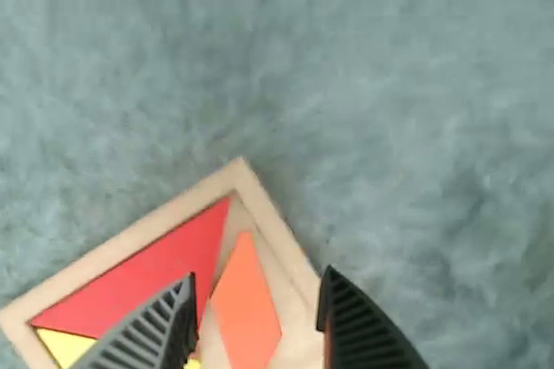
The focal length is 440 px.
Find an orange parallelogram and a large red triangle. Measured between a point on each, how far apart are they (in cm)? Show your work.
Orange parallelogram: at (247, 314), depth ≈ 17.1 cm
Large red triangle: at (142, 277), depth ≈ 16.4 cm
Gap across the image ≈ 4.2 cm
Depth gap = 17.1 − 16.4 = 0.7 cm
Distance = √(gap across the image² + depth gap²) = √(4.2² + 0.7²) = 4.3 cm
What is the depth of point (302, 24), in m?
0.16
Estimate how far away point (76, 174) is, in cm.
16.7
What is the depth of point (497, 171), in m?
0.17
